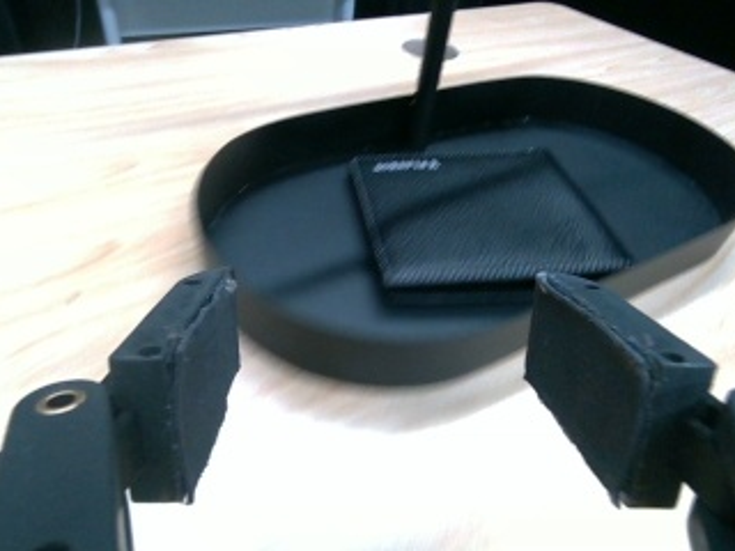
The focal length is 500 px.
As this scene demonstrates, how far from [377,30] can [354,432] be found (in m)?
0.41

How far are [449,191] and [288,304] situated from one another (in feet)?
0.32

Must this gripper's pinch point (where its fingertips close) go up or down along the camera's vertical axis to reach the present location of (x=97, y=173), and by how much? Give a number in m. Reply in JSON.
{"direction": "up", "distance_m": 0.060}

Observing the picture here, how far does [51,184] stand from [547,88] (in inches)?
11.81

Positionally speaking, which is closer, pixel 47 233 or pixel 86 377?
pixel 86 377

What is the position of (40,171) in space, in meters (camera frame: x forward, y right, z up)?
(0.243, -0.168, 0.054)

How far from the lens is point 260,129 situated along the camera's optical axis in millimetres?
237

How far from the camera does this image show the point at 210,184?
0.21 metres

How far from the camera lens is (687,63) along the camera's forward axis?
0.49 meters

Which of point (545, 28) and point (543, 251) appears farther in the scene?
point (545, 28)

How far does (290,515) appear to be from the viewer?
0.14 m

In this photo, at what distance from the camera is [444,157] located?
0.27 m

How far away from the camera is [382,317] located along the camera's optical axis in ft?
0.66

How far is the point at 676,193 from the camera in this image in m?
0.30

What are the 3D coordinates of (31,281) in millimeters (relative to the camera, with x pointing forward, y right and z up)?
(191, -136, -2)

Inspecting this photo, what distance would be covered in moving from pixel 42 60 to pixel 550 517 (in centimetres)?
40.5

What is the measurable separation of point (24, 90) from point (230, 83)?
0.430ft

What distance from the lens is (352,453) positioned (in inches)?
6.31

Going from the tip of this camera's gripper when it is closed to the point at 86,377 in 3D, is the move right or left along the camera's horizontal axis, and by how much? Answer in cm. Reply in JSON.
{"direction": "left", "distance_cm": 10.0}

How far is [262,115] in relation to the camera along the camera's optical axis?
0.31m

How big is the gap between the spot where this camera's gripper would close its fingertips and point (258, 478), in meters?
0.08

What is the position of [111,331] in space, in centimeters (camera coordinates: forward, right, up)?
(17.9, -9.6, -2.1)

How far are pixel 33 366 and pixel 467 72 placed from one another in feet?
1.22

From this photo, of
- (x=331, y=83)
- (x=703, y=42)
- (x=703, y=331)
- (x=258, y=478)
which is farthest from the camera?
(x=703, y=42)

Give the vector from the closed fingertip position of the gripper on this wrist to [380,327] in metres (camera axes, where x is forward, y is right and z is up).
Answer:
(0.084, 0.002, -0.014)

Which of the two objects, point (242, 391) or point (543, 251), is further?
point (543, 251)

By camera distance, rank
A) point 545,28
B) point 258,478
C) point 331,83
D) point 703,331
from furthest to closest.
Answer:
point 545,28, point 331,83, point 703,331, point 258,478
